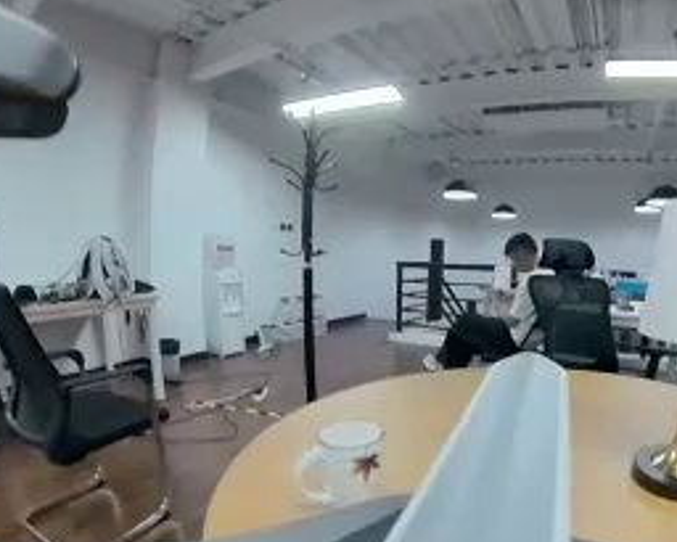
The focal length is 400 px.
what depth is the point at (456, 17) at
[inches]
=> 107.4 inches.
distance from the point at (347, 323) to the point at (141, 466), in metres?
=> 4.139 metres.
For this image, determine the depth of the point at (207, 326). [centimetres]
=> 401.3 centimetres.
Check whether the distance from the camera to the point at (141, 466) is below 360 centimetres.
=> Yes.
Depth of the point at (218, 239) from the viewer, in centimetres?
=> 395.3 centimetres.
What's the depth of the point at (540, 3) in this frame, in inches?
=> 91.5 inches.
